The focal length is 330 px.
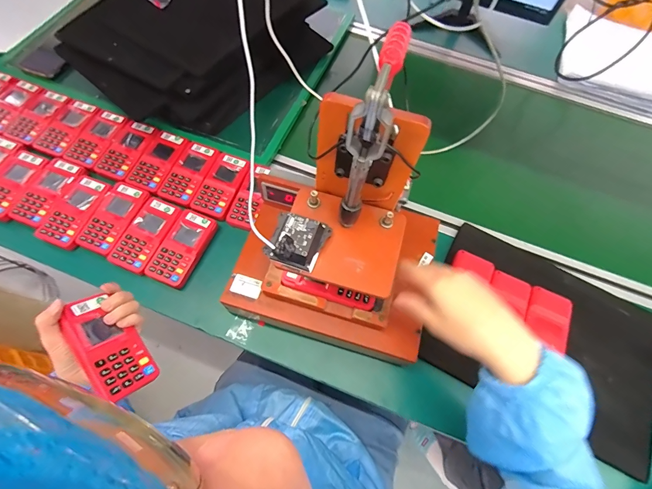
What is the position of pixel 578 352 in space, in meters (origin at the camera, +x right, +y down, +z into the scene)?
(0.372, 0.159, 0.490)

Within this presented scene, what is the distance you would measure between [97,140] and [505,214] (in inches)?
43.07

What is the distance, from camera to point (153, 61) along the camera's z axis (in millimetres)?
551

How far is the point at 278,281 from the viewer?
43.0 cm

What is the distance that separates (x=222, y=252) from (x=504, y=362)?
1.407 ft

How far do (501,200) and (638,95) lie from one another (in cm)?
39.1

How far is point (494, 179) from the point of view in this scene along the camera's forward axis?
40.46 inches

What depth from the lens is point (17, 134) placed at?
0.59 m

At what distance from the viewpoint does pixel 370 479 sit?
0.50 meters

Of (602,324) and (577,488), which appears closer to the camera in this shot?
(577,488)

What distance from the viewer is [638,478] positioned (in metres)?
0.44

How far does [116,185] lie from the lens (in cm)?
55.5

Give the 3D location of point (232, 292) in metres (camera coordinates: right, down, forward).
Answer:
(-0.127, 0.065, 0.451)

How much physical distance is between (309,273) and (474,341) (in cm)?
17.7

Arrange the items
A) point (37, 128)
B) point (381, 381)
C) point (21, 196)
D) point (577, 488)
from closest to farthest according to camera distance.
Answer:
point (577, 488)
point (381, 381)
point (21, 196)
point (37, 128)

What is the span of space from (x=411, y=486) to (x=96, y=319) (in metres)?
1.07

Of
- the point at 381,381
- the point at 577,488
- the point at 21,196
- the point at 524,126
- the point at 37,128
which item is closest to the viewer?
the point at 577,488

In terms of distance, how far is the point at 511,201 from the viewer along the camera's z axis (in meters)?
1.04

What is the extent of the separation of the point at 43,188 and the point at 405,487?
1220mm

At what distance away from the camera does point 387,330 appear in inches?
17.59

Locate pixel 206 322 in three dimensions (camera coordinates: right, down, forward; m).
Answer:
(-0.180, 0.118, 0.502)

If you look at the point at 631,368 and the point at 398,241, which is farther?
the point at 631,368

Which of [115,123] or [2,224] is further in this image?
[115,123]
